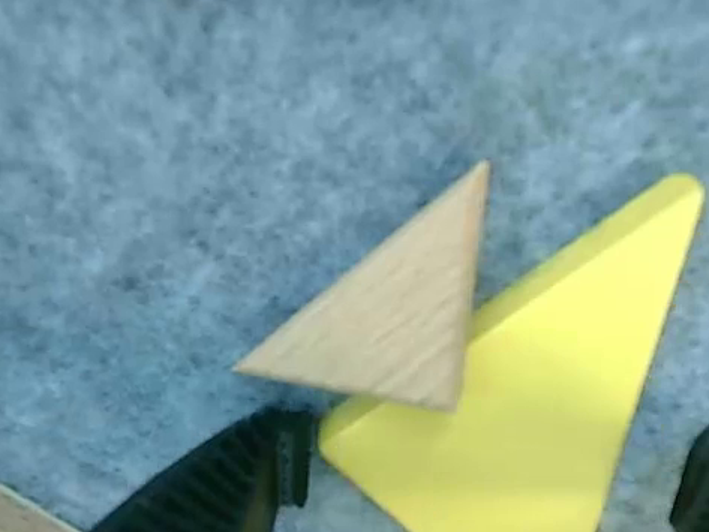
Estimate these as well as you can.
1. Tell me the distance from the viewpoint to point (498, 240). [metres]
0.101 metres
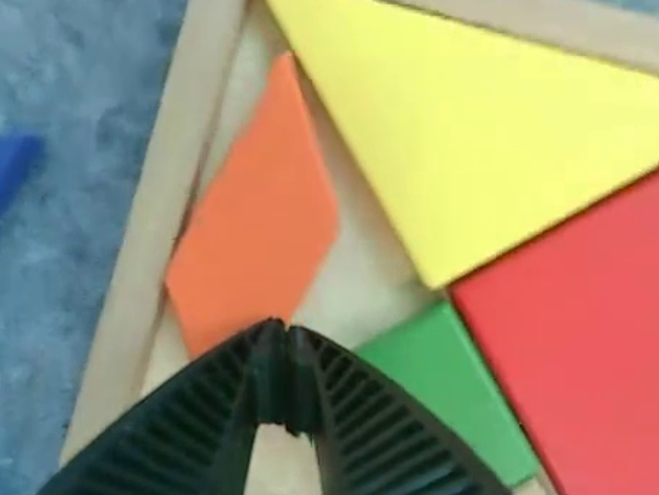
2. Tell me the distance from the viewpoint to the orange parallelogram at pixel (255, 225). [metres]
0.125 metres
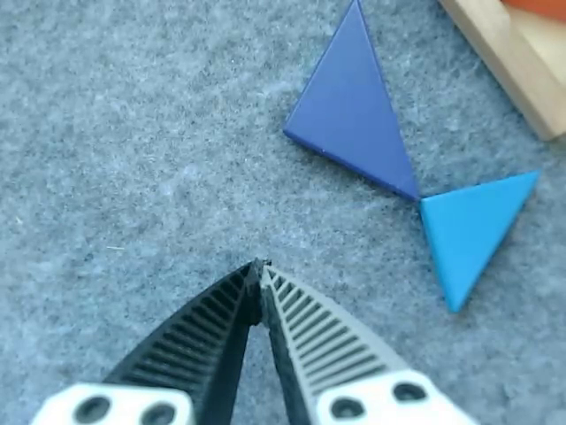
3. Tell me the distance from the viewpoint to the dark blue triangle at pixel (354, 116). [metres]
0.122 metres
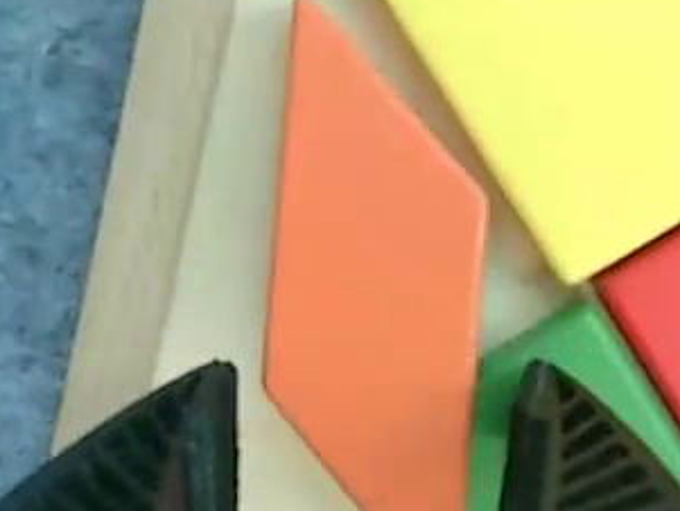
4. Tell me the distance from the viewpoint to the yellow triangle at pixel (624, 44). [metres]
0.124 metres
